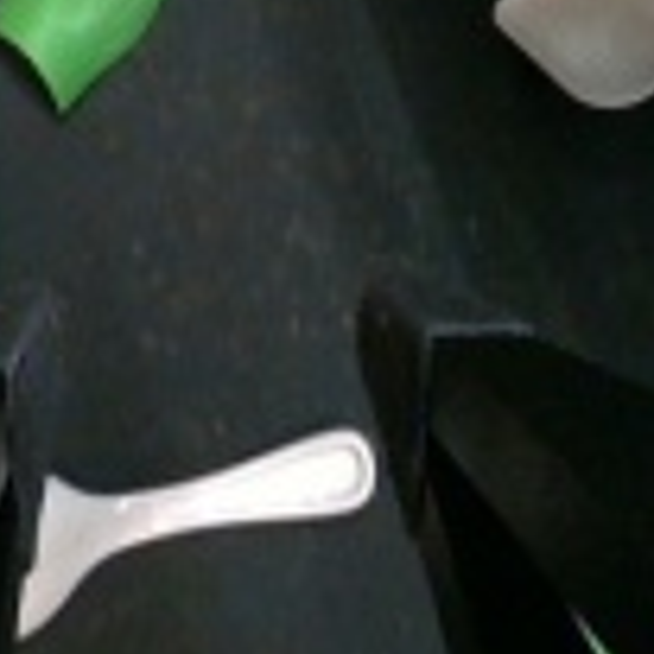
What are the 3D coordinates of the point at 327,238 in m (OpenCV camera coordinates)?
(0.000, -0.015, 0.228)

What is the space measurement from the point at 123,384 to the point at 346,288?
0.171 feet

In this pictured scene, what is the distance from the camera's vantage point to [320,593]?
0.223 metres

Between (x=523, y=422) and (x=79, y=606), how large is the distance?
138mm

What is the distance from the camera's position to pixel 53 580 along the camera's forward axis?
0.691 feet

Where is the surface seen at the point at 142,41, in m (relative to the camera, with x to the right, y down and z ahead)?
(-0.042, -0.049, 0.224)

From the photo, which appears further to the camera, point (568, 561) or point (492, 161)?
point (492, 161)

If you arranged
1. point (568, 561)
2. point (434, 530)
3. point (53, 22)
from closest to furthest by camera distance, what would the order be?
point (568, 561) → point (434, 530) → point (53, 22)

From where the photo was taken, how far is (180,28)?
22.6 cm

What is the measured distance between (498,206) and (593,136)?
0.027 m

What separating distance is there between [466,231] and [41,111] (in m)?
0.099

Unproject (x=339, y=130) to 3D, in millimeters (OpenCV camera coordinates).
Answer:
(3, -34, 231)

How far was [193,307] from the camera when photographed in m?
0.221

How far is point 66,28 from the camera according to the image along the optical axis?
21.3 centimetres

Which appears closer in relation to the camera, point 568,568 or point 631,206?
point 568,568

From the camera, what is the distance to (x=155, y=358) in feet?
0.717

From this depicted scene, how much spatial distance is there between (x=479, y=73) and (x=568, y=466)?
156mm

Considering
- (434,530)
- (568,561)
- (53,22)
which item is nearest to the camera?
(568,561)

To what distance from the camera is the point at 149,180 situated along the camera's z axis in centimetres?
22.1

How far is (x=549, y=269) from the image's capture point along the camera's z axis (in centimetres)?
23.8

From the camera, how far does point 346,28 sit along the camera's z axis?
23.4cm

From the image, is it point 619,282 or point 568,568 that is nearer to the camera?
point 568,568

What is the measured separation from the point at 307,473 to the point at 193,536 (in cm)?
2.7
